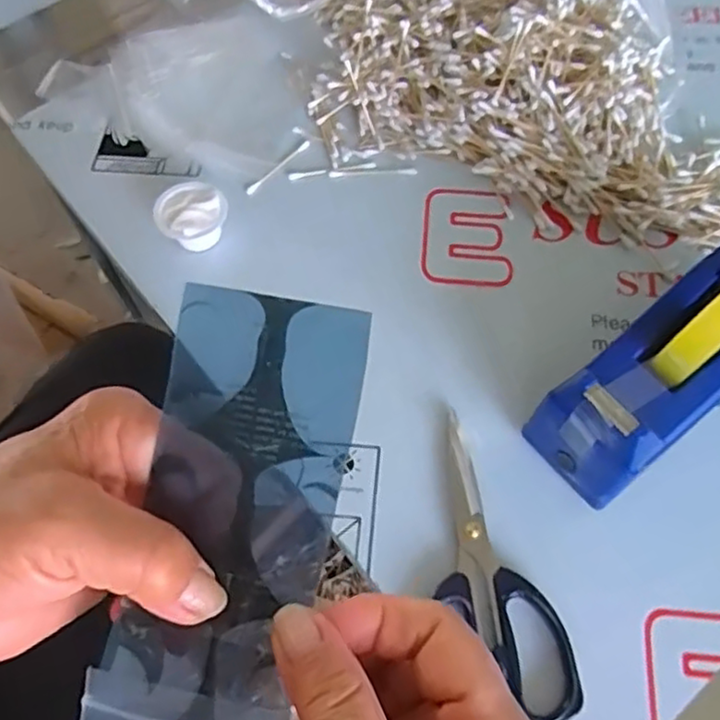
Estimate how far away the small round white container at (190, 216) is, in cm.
52.6
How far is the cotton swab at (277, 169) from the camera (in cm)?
56.9
